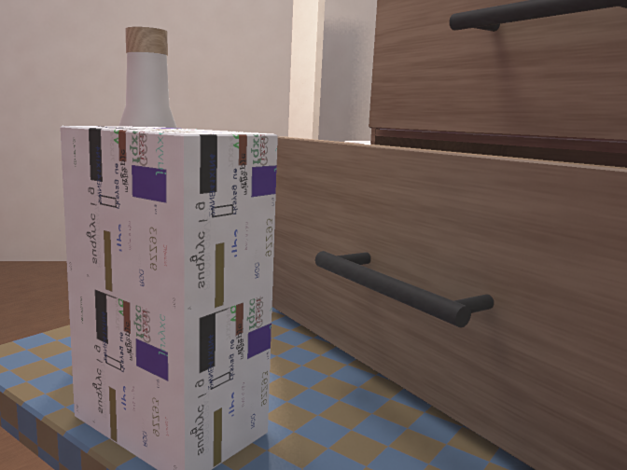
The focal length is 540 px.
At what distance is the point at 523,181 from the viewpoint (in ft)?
0.865

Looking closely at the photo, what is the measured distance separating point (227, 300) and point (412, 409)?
150 mm

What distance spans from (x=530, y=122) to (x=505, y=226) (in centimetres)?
13.1

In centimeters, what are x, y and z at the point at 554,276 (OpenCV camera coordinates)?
(11.0, 1.9, 25.5)

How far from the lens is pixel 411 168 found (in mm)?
324

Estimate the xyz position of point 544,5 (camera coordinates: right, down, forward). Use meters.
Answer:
(0.133, -0.132, 0.319)

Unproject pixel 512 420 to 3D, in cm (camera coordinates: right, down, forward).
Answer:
(10.0, 9.4, 28.0)

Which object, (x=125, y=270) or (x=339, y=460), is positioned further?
(x=339, y=460)

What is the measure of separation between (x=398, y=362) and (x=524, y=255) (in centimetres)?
11.7

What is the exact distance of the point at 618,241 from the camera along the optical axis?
0.755 feet

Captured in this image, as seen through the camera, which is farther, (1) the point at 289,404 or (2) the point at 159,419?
(1) the point at 289,404

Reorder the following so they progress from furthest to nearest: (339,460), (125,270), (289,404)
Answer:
(289,404)
(339,460)
(125,270)

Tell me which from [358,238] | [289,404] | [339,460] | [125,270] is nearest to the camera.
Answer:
[125,270]

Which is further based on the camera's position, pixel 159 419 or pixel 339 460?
pixel 339 460

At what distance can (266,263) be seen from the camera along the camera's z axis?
10.81 inches

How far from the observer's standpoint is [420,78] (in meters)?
0.450

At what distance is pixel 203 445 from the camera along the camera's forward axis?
0.257 m

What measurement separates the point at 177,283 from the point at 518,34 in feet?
0.949

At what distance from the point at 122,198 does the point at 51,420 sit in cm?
14.5

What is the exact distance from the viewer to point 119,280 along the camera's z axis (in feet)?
0.845

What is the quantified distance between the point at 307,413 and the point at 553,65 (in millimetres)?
268

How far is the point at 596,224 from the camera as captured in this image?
23.7 cm

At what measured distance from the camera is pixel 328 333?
1.340 ft
